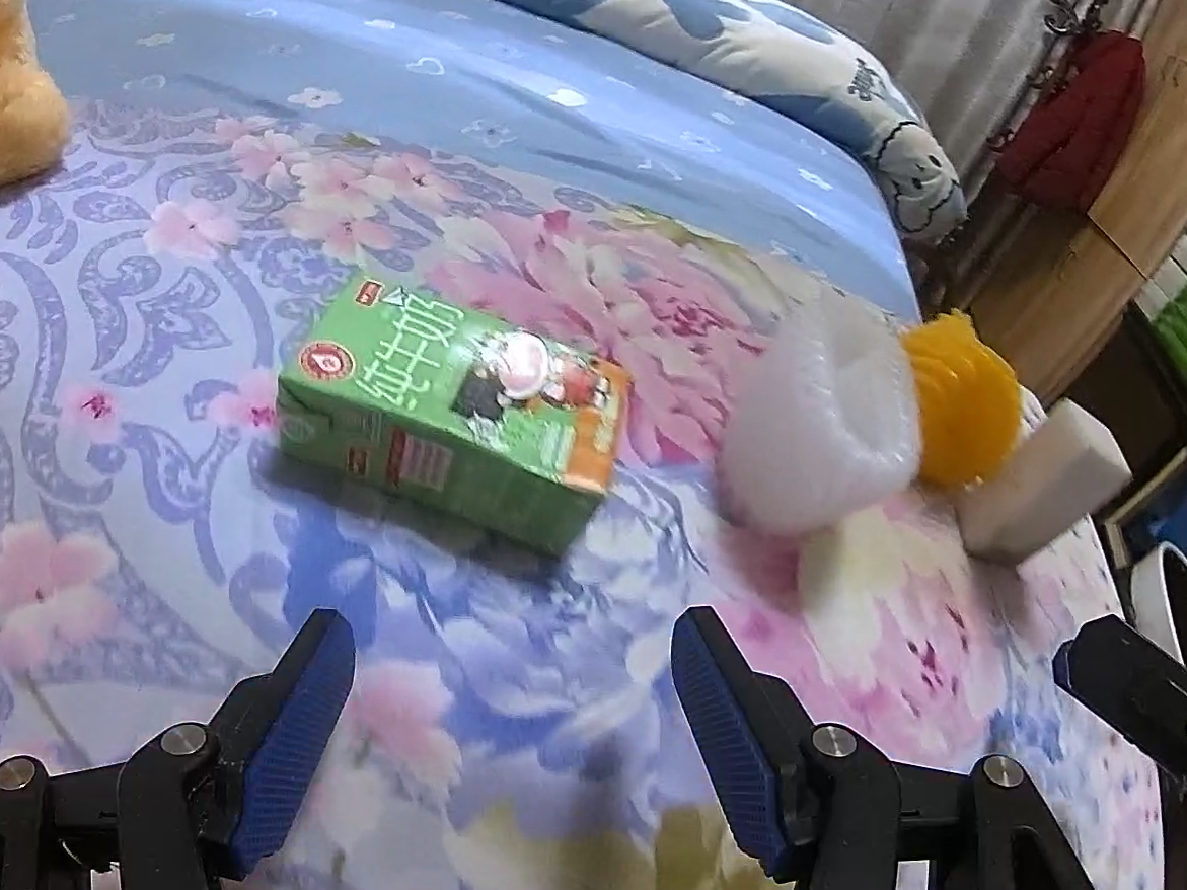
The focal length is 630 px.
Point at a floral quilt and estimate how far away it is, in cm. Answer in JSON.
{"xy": [31, 443], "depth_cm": 14.3}
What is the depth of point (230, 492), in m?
0.155
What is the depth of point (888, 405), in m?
0.166
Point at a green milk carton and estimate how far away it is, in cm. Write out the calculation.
Position in the image: (452, 428)
Edges: (297, 350), (612, 472)
Size in pixels = √((612 − 297)² + (472 − 350)²) = 338 px
Physical size ≈ 8.4 cm
Distance from the camera = focal length × physical size ÷ size in pixels = 630 × 8.4 ÷ 338 = 15.7 cm
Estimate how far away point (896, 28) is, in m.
1.416
